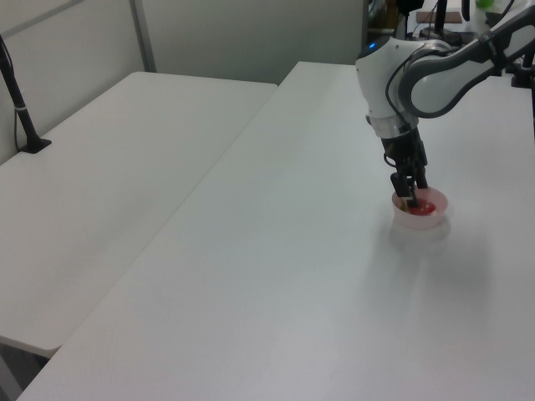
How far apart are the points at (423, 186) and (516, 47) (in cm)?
39.4
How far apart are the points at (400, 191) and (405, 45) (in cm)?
29.4
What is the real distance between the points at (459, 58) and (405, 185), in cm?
29.0
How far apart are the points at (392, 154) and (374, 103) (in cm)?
12.0
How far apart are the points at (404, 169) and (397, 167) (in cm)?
1.4
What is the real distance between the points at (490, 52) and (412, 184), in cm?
32.3
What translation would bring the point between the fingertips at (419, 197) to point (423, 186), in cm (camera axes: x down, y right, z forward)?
-2.4, 1.4, 1.6
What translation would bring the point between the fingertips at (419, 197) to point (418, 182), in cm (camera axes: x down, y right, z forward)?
-3.3, 0.3, 1.6
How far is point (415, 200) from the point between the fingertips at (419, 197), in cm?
4.3
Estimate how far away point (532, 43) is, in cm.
79.1
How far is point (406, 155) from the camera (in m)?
1.018
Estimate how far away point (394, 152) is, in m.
1.022
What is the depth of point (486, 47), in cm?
80.0
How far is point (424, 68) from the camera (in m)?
0.840
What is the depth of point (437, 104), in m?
0.848
